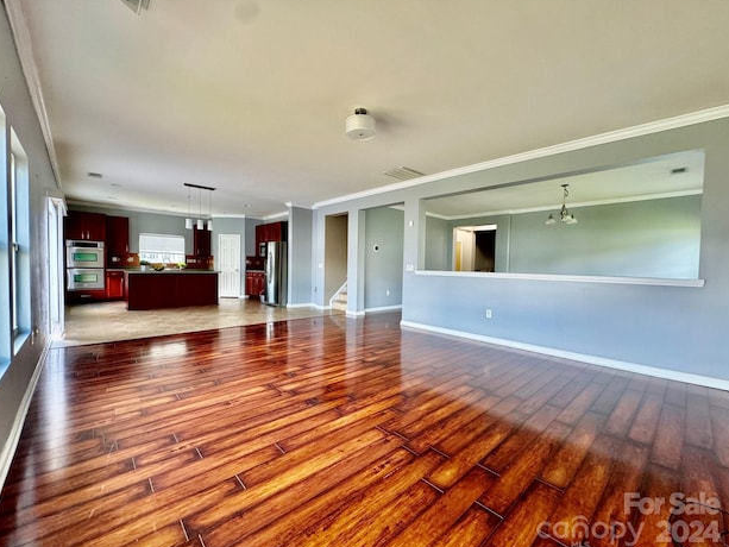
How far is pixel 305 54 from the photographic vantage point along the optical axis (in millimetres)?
2226

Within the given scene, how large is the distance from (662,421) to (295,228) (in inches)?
275

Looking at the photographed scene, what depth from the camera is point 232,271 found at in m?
10.1

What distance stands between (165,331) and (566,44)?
227 inches

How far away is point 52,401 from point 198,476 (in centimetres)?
176

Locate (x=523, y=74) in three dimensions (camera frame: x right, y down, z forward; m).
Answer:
(1.19, -1.48, 2.41)

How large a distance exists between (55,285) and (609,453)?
6.50 metres

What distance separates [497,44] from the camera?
2103 millimetres

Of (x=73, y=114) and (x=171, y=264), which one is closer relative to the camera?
(x=73, y=114)

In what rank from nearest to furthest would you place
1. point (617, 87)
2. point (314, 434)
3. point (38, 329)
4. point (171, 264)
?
point (314, 434)
point (617, 87)
point (38, 329)
point (171, 264)

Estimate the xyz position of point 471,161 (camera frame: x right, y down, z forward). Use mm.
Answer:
(1448, -1516, 4363)

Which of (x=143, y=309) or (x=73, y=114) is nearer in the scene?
(x=73, y=114)

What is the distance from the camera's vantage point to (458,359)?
372 cm

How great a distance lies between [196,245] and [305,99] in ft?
27.5

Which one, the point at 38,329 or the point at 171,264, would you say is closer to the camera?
the point at 38,329

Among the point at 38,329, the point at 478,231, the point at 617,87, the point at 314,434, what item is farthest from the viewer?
the point at 478,231

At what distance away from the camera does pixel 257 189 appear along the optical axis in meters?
6.40

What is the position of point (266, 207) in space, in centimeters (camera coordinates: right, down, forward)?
(-258, -174, 855)

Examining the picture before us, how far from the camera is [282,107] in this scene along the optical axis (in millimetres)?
2984

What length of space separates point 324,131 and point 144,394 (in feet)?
9.80

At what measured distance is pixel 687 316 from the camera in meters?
3.08

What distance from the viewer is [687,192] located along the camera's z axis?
559cm

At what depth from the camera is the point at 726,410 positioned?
8.15ft
